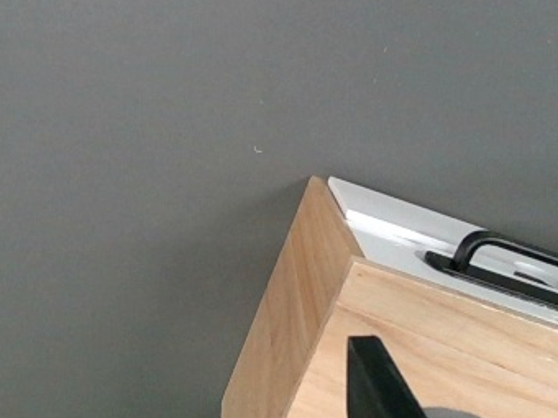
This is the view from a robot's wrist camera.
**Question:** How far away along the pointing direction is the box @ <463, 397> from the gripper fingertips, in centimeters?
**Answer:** 23.4 centimeters

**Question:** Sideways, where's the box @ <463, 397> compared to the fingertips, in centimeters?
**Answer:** 17.8 centimeters to the right

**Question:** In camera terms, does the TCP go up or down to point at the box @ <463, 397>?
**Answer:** Down

